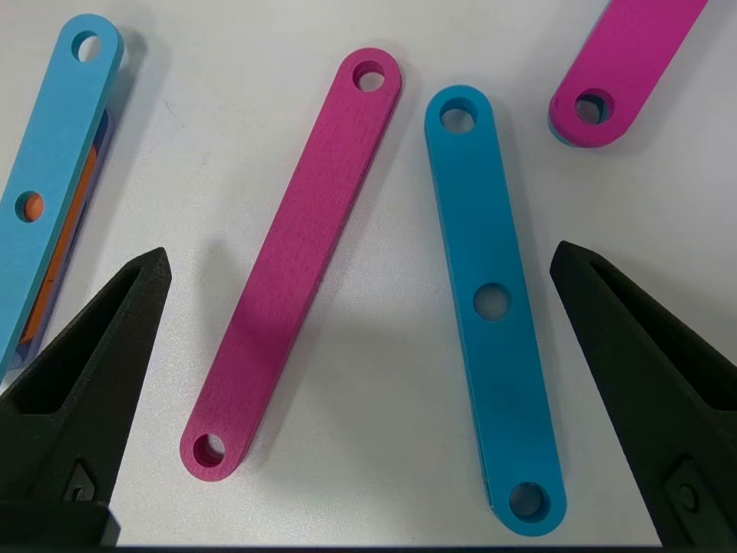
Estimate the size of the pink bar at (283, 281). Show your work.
Actual size: about 12.7 cm
Edges: (199, 478), (382, 51)
Apparent size = sqrt((382 - 199)^2 + (478 - 51)^2) = 465 px
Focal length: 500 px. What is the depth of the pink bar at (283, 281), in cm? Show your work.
Depth = focal length * actual size / apparent size = 500 * 12.7 / 465 = 13.7 cm
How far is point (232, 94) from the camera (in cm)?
15.1
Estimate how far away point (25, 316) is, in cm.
14.4
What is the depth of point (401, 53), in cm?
14.4
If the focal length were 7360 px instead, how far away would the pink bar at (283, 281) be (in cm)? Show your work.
Depth = focal length * actual size / apparent size = 7360 * 12.7 / 465 = 201.0 cm
